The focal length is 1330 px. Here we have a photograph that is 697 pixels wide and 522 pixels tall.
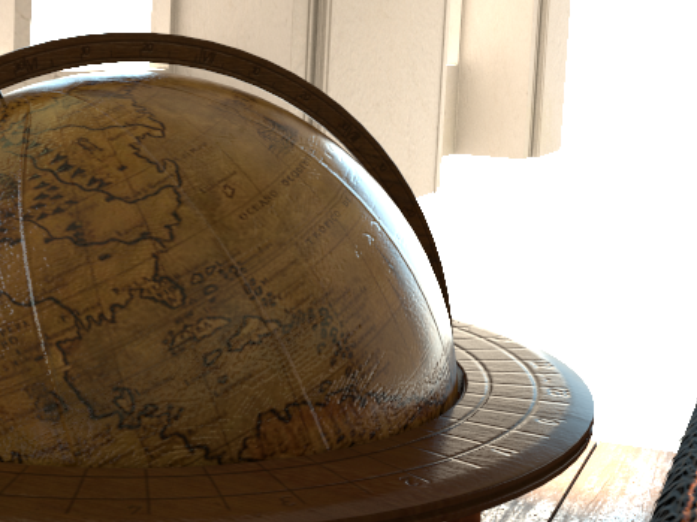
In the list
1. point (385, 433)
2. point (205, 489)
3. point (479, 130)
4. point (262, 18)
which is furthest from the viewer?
point (479, 130)

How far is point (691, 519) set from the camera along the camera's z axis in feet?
13.5

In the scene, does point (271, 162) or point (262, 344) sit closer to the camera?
point (262, 344)

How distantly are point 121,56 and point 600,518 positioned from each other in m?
2.83

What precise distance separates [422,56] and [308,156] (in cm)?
1034

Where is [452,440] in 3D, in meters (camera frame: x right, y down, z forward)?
(0.12, 0.21, 1.58)

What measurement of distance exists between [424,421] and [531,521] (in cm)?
256

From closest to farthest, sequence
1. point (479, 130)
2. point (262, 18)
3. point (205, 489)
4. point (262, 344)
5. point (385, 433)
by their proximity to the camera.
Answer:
point (205, 489) → point (262, 344) → point (385, 433) → point (262, 18) → point (479, 130)

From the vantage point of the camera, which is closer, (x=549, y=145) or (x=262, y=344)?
(x=262, y=344)

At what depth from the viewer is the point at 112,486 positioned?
1.37 m

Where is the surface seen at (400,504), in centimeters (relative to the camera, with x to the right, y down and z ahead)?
(5, 25, 137)

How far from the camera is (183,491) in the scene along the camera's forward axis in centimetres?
137

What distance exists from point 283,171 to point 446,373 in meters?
0.35

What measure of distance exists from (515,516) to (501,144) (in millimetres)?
12961

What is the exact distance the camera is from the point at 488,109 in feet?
55.2

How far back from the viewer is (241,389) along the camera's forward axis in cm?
148

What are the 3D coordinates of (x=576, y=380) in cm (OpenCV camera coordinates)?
(33, 17, 190)

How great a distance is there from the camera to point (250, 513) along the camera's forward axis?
4.32ft

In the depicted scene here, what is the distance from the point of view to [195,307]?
1.48 metres

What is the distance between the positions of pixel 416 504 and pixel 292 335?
0.26 meters

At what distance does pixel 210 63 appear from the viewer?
6.03ft

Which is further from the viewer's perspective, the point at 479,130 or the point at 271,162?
the point at 479,130

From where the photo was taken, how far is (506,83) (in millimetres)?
16683
